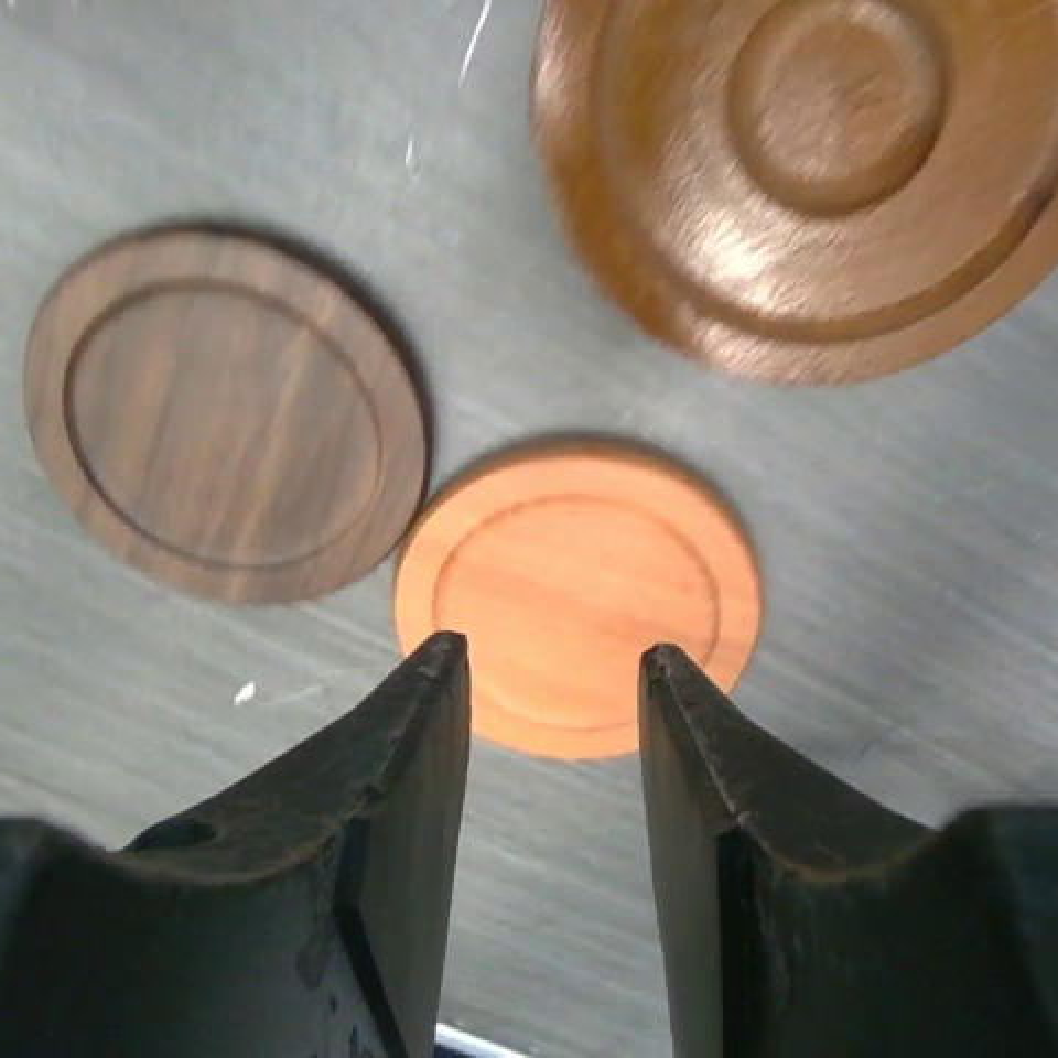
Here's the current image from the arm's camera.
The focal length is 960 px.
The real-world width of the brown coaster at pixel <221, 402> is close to 8.7cm.
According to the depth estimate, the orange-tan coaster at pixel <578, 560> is 22.5cm from the camera.
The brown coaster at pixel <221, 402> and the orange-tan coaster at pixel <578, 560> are 8.7cm apart.
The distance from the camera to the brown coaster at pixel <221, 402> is 20.7cm.
